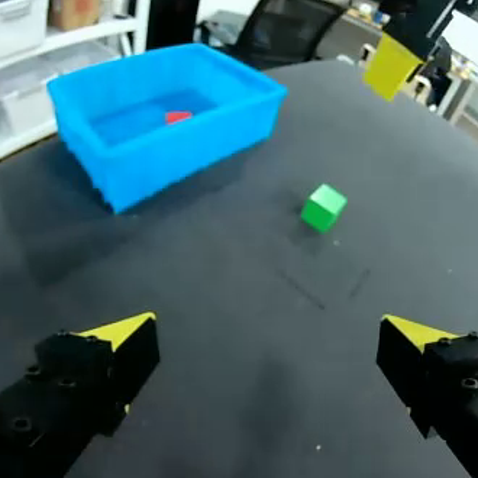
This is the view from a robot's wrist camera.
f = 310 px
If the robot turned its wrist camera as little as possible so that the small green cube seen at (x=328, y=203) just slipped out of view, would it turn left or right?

left

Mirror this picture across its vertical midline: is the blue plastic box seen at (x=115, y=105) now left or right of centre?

right

